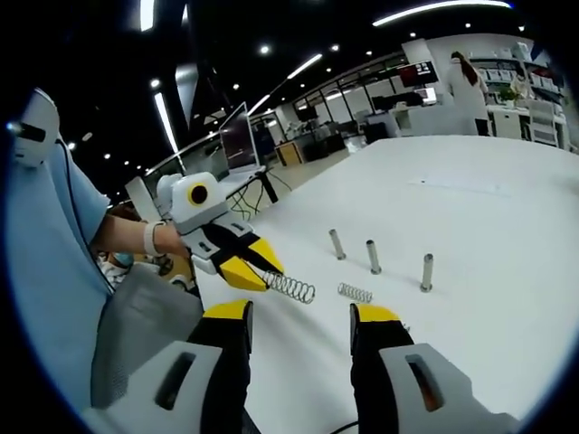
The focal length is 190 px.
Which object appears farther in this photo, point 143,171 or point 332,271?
point 143,171

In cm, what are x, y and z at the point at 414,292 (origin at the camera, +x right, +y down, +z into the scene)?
(15.2, 9.3, 20.3)

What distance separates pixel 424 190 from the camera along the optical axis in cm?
38.9

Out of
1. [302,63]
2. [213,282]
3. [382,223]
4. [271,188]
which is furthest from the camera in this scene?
[302,63]

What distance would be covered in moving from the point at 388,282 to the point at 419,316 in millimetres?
72

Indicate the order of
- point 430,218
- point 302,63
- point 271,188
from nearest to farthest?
point 430,218 → point 271,188 → point 302,63

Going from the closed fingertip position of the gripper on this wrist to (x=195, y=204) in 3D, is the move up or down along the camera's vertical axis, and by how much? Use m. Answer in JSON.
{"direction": "up", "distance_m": 0.081}

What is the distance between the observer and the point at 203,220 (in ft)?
0.722

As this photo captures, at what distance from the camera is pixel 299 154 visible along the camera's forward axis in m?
4.864

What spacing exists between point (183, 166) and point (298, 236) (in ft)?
20.227

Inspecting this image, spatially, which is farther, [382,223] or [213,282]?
[213,282]

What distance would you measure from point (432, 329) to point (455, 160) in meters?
0.565

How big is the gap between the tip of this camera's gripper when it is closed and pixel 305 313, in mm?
145

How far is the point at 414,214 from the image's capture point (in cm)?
33.5

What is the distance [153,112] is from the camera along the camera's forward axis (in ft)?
8.231

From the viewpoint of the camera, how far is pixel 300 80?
463.1 cm

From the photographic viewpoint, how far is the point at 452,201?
30.8cm

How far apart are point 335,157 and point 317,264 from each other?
448.3 centimetres

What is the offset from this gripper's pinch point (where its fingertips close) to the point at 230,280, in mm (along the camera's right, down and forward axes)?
(-68, -5, 43)

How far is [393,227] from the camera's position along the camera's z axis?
33.5 centimetres

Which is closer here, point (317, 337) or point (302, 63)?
point (317, 337)

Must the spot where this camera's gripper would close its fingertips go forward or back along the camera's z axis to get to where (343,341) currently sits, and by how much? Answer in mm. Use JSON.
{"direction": "forward", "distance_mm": 66}

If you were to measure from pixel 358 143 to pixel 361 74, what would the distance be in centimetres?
233.1

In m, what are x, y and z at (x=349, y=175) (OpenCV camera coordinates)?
(0.190, -0.165, 0.673)

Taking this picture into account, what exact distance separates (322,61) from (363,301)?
18.573 feet

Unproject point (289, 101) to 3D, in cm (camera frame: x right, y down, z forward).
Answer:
(-24.2, -363.7, 505.4)

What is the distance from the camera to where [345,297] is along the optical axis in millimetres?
250
